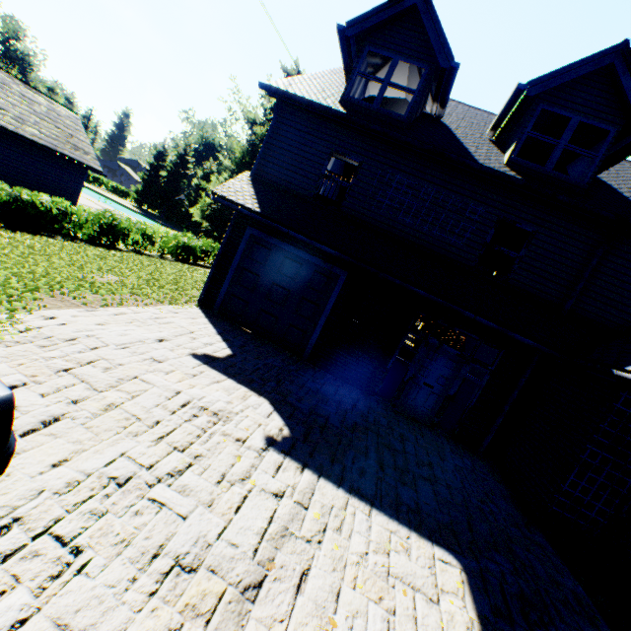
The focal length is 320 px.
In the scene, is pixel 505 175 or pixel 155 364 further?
pixel 505 175

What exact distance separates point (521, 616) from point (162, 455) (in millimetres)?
4844

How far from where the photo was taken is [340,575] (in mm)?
3414

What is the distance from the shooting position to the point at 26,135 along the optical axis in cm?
1386

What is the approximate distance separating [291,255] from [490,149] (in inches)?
263

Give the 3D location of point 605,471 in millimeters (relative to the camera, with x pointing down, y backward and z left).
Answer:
(2972, -6000, -5522)

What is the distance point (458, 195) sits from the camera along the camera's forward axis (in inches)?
339

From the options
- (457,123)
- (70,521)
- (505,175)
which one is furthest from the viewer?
(457,123)

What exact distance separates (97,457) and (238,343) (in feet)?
16.8

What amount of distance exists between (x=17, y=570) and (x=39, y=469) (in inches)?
37.7

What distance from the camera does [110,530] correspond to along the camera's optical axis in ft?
9.50

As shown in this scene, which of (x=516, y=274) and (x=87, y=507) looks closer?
(x=87, y=507)

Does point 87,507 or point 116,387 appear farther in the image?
point 116,387

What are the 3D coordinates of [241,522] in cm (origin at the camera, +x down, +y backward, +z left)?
(229, -350, 83)

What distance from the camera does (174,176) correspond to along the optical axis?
52.9m

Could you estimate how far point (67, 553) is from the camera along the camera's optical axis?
2.61m

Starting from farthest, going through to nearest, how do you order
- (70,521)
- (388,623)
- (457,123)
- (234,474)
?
(457,123) > (234,474) > (388,623) > (70,521)

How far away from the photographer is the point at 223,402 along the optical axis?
5.39m

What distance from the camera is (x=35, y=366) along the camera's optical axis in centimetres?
434

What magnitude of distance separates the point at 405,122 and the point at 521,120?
353 cm

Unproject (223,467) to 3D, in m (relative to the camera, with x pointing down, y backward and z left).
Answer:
(1.97, -4.08, 1.19)

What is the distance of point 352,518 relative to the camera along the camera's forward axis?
165 inches

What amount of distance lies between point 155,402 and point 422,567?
13.8ft
